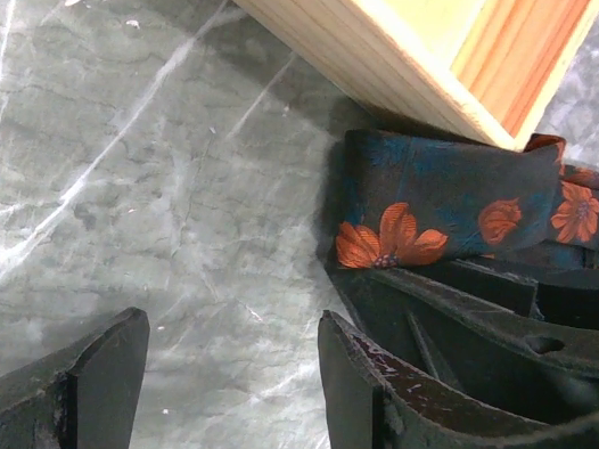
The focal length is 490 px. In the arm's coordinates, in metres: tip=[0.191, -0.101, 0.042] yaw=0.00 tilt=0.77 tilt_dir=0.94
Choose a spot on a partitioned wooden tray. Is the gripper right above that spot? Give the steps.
Partitioned wooden tray: at (487, 50)
Where the gripper would land: (185, 284)
Gap right in the picture ≈ 0.119 m
Gap up in the picture ≈ 0.085 m
Picture right, in the arm's axes = (cos(yaw), sin(yaw)) = (cos(0.00), sin(0.00)) = (1.000, 0.000)
Picture up, in the arm's axes = (-sin(yaw), cos(yaw)) = (0.000, 1.000)
Move = gap right × picture right + gap up × picture up = 0.119 × (1.000, 0.000) + 0.085 × (0.000, 1.000) = (0.119, 0.085) m
New position = tip + move = (0.191, -0.101) + (0.119, 0.085) = (0.310, -0.016) m
Distance to move = √(0.119² + 0.085²) = 0.146 m
Lined up (within 0.02 m)? 0.146 ≥ 0.02, so no
